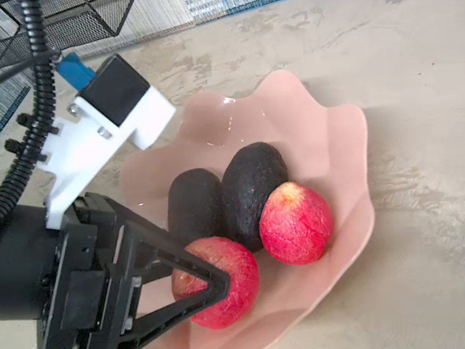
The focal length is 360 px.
The real width of the small red apple seen at column 295, row 223 is roughly fifty-one millimetres.
Measured from the camera, the farther of the dark oval avocado seen at column 256, row 172 and the small red apple seen at column 295, row 223 is the dark oval avocado.
A string stretched from the small red apple seen at column 295, row 223 to the fruit bowl seen at column 320, row 139 would measure ninety-seven millimetres.
